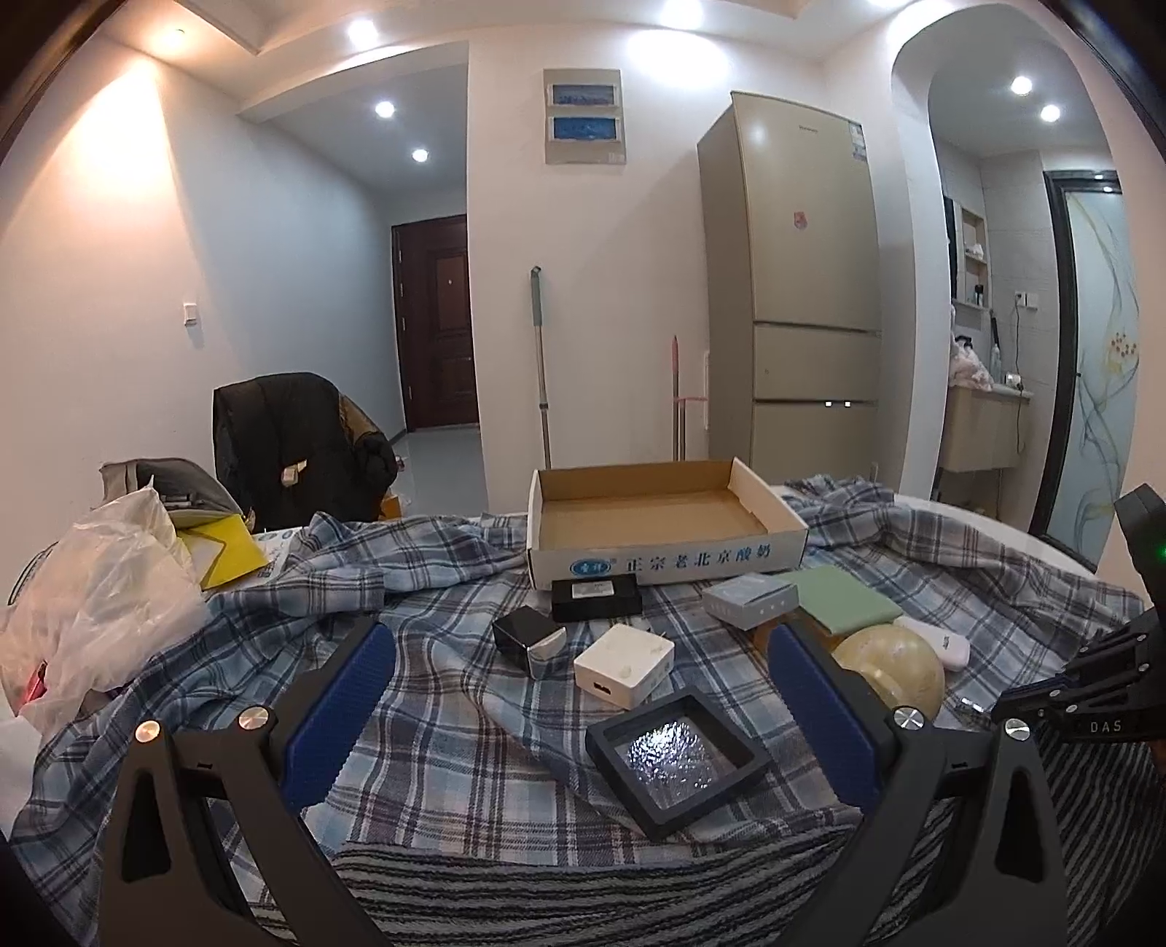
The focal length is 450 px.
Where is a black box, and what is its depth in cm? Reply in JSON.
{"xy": [613, 596], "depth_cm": 32.2}
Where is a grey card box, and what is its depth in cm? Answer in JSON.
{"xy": [750, 599], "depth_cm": 27.2}
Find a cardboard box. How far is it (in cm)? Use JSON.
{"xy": [686, 521], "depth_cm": 46.2}
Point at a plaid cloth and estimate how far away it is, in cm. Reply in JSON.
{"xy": [467, 760], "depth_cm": 20.1}
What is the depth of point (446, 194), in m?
3.504
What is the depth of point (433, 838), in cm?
15.4
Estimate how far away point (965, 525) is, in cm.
31.4
